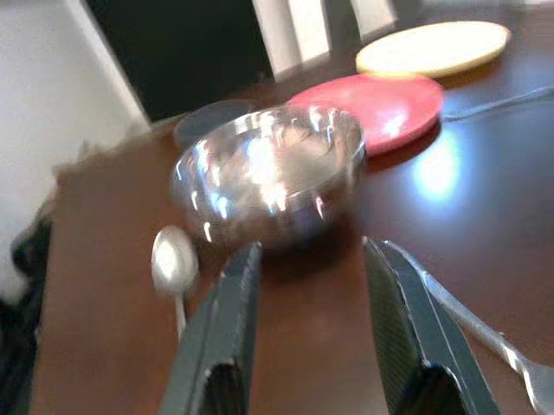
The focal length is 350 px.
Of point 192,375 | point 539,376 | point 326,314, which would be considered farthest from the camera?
point 326,314

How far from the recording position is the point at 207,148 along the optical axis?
1.024 ft

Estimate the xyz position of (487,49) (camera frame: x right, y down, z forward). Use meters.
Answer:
(0.283, -0.212, 0.468)

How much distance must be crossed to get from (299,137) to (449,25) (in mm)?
448

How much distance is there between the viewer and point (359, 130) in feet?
0.884

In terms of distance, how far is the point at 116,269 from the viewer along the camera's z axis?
327 millimetres

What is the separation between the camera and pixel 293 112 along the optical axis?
1.066ft

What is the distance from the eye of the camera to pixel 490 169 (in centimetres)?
29.6

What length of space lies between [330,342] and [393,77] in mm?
402

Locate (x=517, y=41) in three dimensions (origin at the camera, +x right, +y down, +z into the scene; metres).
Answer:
(0.334, -0.231, 0.485)

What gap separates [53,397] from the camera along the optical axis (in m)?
0.239

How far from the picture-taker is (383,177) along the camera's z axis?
324 mm

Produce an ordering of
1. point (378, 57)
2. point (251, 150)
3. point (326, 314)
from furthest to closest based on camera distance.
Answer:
point (378, 57) > point (251, 150) > point (326, 314)

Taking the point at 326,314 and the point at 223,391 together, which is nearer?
the point at 223,391

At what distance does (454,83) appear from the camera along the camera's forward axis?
0.436 m

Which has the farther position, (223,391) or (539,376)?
(539,376)

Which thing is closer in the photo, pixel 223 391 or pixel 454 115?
pixel 223 391

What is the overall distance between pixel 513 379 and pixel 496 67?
40.9cm

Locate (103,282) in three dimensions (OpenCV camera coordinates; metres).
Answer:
(-0.160, 0.070, 0.319)

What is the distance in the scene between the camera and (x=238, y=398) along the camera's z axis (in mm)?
69

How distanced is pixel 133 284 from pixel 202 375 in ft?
0.875

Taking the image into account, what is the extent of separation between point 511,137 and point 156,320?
348 millimetres
